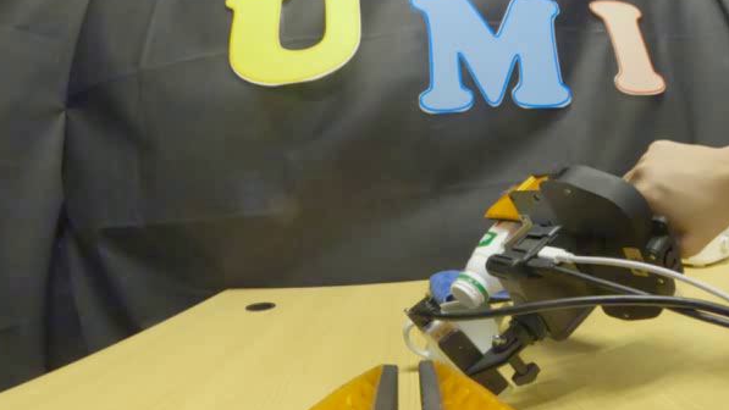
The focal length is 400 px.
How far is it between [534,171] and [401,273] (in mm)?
372

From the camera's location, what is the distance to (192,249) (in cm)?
80.8

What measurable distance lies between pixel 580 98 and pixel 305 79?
59.9cm

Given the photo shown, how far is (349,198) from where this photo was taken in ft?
2.60

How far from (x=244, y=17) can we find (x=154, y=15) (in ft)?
0.86

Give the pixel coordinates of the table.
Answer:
[169, 384]

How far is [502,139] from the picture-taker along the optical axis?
2.529 ft

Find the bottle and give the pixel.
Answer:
(484, 256)

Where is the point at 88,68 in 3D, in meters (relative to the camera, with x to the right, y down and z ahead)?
(-0.727, -0.384, 0.772)

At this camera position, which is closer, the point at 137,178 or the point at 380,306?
the point at 380,306

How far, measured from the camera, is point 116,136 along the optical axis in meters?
0.78

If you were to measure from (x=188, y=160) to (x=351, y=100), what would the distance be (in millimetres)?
373

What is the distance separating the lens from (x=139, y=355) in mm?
438

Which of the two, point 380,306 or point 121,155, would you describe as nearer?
point 380,306

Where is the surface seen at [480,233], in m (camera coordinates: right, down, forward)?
(0.237, 0.068, 0.790)

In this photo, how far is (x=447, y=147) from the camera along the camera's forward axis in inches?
30.52

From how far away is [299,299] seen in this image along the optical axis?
719 mm

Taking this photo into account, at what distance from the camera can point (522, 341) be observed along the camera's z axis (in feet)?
0.82

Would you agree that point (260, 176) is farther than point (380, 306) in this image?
Yes
